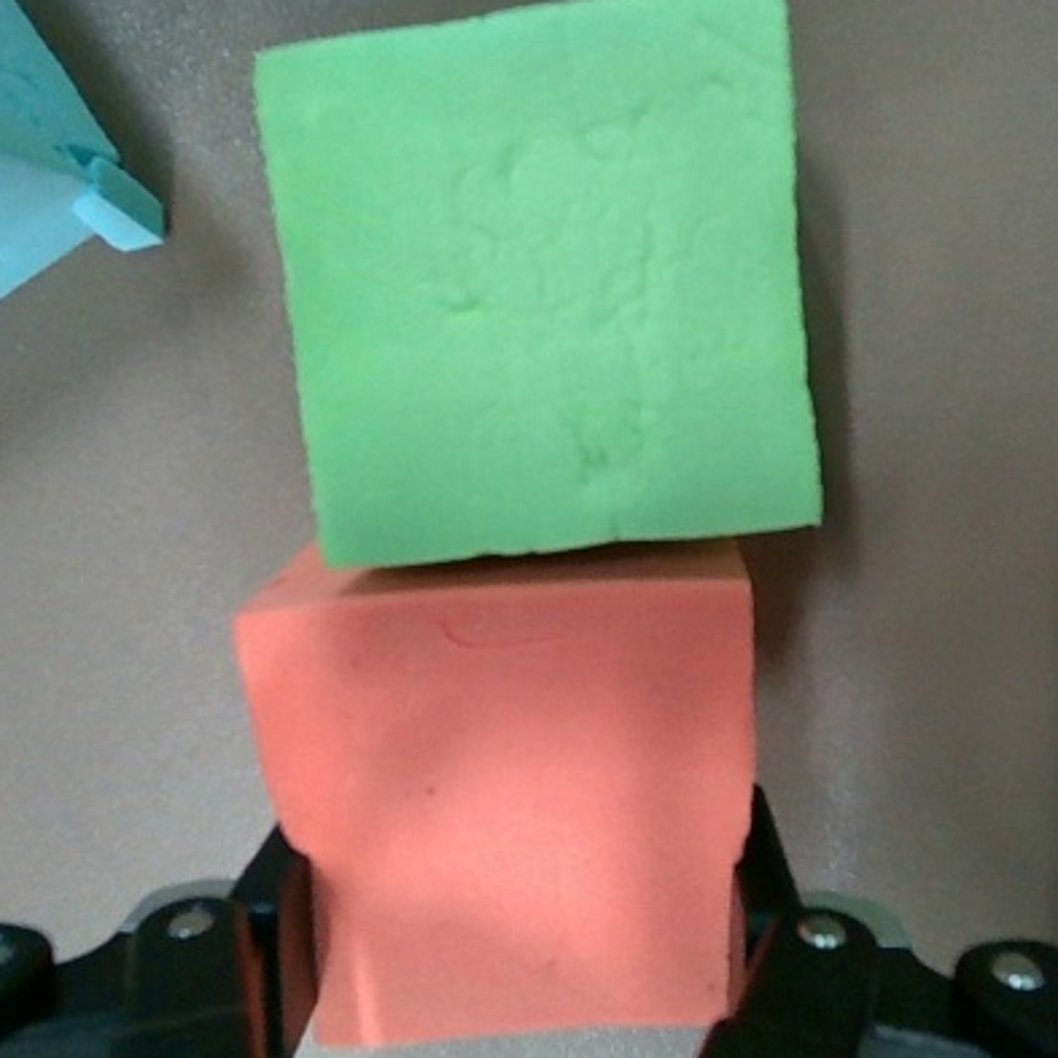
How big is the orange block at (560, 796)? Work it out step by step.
Physical size ≈ 5.7 cm
Endpoints: (270, 796), (749, 796)
Apparent size = 749 − 270 = 479 px
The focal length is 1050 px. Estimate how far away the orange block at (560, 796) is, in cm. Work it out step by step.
Depth = focal length × physical size ÷ apparent size = 1050 × 5.7 ÷ 479 = 12.5 cm
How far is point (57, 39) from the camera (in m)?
0.170
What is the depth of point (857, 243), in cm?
17.5
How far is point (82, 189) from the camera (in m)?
0.154
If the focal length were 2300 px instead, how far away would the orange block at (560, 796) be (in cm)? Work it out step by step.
Depth = focal length × physical size ÷ apparent size = 2300 × 5.7 ÷ 479 = 27.4 cm
